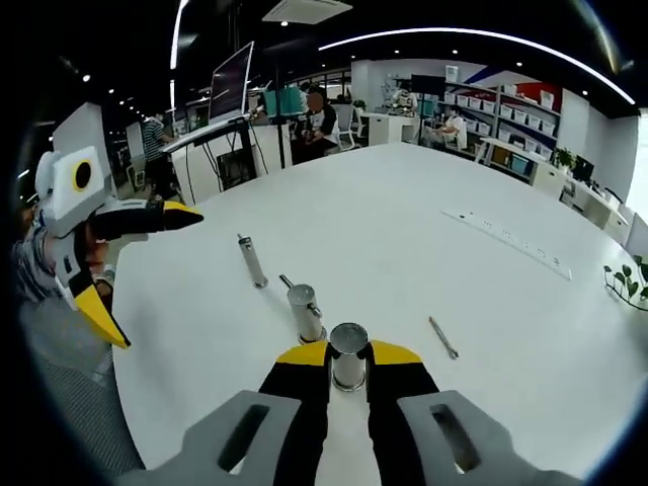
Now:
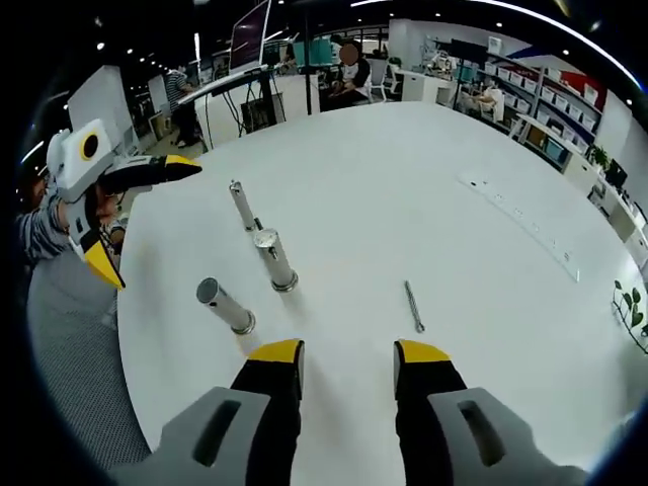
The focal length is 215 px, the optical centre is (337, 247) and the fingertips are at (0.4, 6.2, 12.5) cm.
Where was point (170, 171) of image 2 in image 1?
[169, 218]
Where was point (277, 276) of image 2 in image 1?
[308, 332]
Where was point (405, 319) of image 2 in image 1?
[437, 350]
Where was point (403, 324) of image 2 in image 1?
[436, 354]
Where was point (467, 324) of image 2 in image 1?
[490, 342]
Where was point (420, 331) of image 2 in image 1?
[454, 358]
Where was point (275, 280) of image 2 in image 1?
[304, 336]
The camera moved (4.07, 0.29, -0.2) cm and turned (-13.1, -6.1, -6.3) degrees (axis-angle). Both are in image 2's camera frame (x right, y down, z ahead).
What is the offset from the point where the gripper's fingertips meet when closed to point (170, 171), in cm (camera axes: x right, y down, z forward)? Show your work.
In image 1: (169, 218)
Lens distortion: too large to triangulate
Estimated depth ≈ 17.4 cm
Right of the camera ≈ -18.7 cm
Down from the camera ≈ -8.5 cm
Offset = (right, down, depth) - fingertips = (-18.7, -8.5, 17.4) - (0.4, 6.2, 12.5) = (-19.1, -14.7, 4.9) cm
Between the fingers? no
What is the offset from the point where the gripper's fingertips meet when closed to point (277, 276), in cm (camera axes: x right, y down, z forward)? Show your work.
In image 1: (308, 332)
Lens distortion: small
Without the rotation = (308, 332) rotated by (13.1, 6.1, 6.3) degrees = (326, 276)
Disparity in x = 326 - 277 = 49 px
Pixels from centre = 326 - 337 = -11 px
Depth = (focal length × move right - pixels from centre × move ahead) / disparity = (215 × 4.07 - (-11) × (-0.2)) / 49 = (875.05 - 2.2) / 49 = 872.85 / 49 = 17.8 cm
Right of the camera ≈ -5.1 cm
Down from the camera ≈ 2.5 cm
Offset = (right, down, depth) - fingertips = (-5.1, 2.5, 17.8) - (0.4, 6.2, 12.5) = (-5.5, -3.7, 5.3) cm
Between the fingers? no
